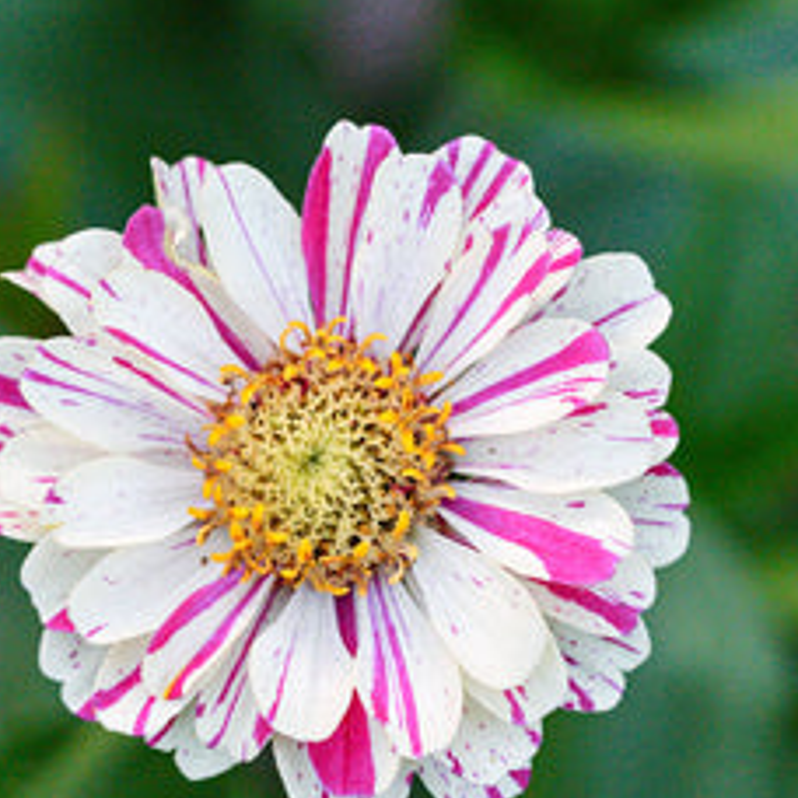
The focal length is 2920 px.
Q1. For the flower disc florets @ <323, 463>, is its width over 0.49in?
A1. Yes.

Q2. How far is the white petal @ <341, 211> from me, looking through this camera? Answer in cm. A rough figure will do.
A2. Around 26cm.

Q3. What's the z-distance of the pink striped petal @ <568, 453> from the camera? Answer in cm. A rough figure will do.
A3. Maybe 26cm.

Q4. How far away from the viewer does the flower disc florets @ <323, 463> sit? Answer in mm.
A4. About 275mm.

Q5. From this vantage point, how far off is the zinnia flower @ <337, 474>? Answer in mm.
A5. 275mm, roughly.

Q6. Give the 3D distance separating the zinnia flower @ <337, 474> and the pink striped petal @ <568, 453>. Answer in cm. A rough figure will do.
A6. That's roughly 3cm.

